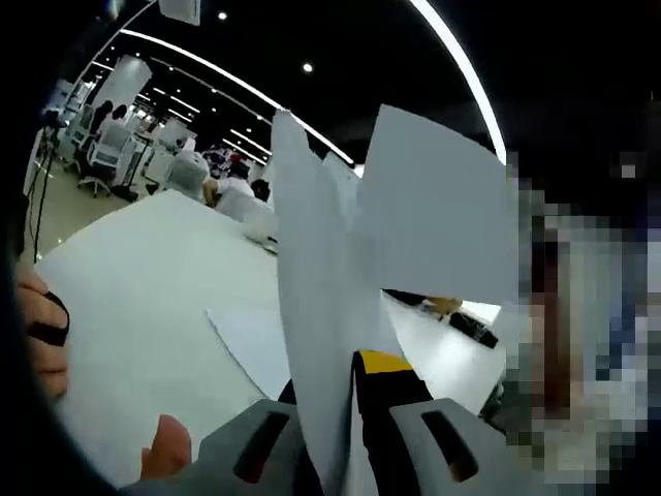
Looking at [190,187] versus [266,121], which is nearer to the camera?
[190,187]

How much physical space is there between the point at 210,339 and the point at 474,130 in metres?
3.234

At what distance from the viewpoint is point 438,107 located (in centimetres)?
222.3

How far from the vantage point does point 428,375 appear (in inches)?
16.64

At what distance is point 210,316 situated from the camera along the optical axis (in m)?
0.237

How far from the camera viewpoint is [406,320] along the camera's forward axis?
0.921 m

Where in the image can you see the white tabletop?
(145, 279)

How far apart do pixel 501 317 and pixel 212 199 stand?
3.243m

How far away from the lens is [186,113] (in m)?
3.853

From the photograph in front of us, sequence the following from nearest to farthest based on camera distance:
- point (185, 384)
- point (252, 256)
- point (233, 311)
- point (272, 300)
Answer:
point (185, 384)
point (233, 311)
point (272, 300)
point (252, 256)

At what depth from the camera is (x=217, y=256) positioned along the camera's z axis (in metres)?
0.444

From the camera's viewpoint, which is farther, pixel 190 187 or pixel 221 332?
pixel 190 187

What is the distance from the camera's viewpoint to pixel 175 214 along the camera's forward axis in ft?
1.627

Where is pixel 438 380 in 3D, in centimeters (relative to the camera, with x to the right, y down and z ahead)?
(20.9, 30.8, 41.4)

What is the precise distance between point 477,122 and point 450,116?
373 millimetres

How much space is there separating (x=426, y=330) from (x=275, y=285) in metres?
0.738

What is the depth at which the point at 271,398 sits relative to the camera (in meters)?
0.173

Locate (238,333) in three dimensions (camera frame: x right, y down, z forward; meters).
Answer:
(-0.147, 0.111, 0.246)
